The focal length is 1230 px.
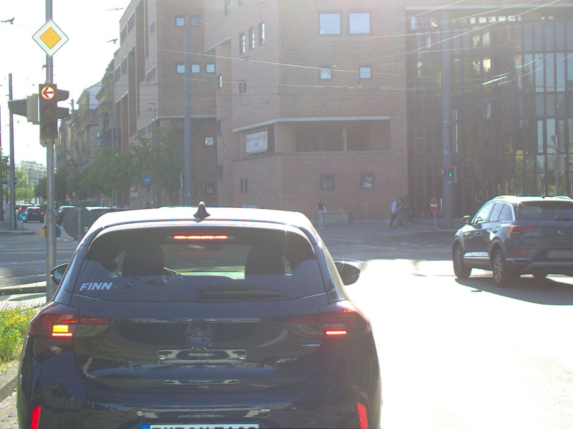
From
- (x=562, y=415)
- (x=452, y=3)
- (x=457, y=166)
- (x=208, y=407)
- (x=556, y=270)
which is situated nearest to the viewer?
(x=208, y=407)

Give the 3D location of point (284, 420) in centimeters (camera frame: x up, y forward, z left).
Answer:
(-88, 524, 1)

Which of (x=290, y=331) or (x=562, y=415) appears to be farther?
(x=562, y=415)

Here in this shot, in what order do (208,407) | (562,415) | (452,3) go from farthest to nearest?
1. (452,3)
2. (562,415)
3. (208,407)

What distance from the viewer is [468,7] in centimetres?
7437

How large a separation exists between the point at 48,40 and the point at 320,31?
2264 inches

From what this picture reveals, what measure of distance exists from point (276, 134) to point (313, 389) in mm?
73269

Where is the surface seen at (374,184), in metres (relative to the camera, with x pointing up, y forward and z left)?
(1.83, 75.49, -5.37)

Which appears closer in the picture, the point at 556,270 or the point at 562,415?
the point at 562,415

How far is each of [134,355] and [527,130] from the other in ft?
225

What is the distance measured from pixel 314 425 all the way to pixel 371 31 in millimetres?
70486

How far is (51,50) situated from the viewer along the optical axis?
60.3ft

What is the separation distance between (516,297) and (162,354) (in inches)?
562

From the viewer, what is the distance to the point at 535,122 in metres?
72.2

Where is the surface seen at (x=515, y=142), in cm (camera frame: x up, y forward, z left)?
(422, 7245, -1345)

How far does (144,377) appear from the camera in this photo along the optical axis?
5.31m

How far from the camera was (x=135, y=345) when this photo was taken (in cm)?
533

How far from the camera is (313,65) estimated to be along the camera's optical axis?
74.6 metres

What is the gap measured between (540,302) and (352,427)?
1312cm

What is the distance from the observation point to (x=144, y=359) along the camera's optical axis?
17.6ft

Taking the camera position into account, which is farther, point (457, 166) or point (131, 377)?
point (457, 166)

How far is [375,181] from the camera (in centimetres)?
7598

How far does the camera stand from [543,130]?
249 ft
